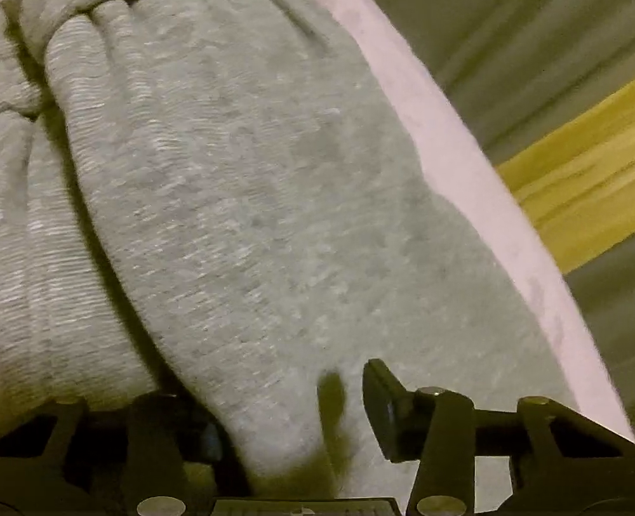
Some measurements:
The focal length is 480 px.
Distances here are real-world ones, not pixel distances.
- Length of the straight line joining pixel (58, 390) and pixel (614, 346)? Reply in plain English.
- The vector from pixel (58, 390) to pixel (614, 346) has a length of 1451 mm.
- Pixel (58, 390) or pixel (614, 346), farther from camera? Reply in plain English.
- Measured from the camera, the farther of pixel (58, 390) and pixel (614, 346) is pixel (614, 346).
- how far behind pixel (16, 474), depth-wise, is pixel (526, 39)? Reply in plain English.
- Along the viewing axis, pixel (526, 39) lies beyond pixel (16, 474) by 946 mm.
